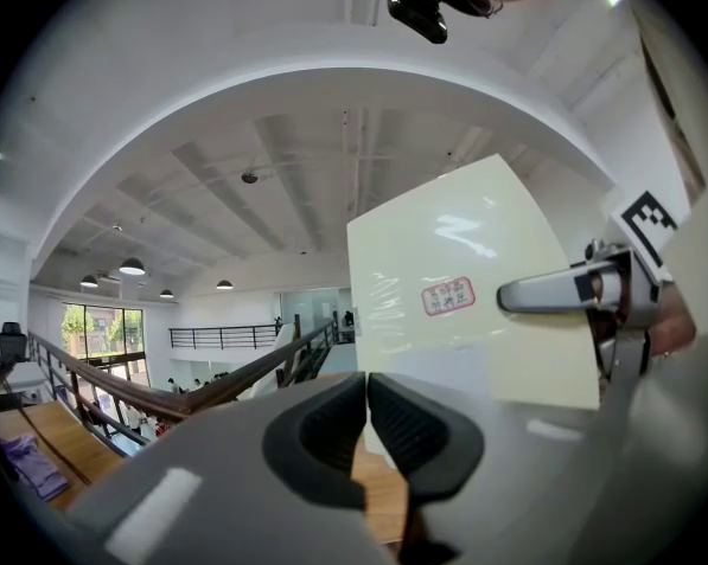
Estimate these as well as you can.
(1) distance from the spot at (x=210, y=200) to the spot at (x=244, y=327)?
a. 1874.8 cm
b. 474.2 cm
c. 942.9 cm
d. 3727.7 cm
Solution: b. 474.2 cm
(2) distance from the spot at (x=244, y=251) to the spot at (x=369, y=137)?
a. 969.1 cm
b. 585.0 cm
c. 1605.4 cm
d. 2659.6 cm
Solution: b. 585.0 cm
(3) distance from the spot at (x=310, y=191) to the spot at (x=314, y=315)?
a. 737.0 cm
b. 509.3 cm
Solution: b. 509.3 cm
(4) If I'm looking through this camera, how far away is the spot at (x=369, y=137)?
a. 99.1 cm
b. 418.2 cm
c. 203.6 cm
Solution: c. 203.6 cm
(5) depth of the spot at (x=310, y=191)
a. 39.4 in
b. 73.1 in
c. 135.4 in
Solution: c. 135.4 in
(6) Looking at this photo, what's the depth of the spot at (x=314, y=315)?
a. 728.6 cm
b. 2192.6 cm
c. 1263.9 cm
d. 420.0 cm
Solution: a. 728.6 cm
